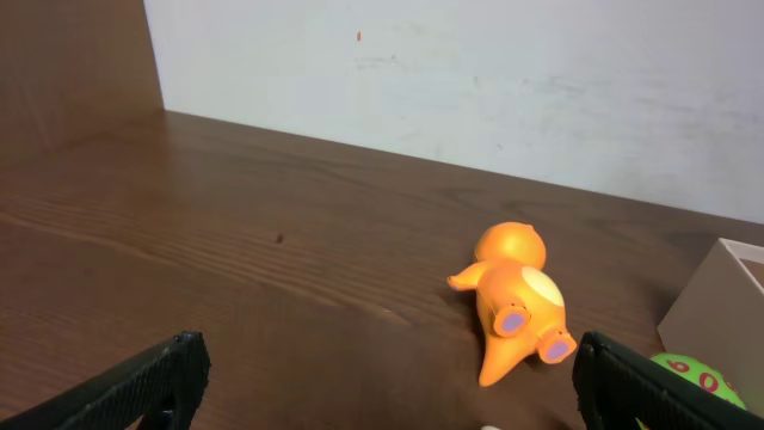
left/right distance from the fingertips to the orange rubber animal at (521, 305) 9.5 cm to the right
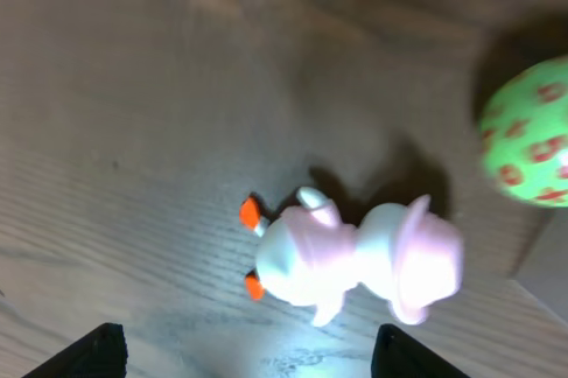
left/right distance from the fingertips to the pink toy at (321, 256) 4.1 cm to the right
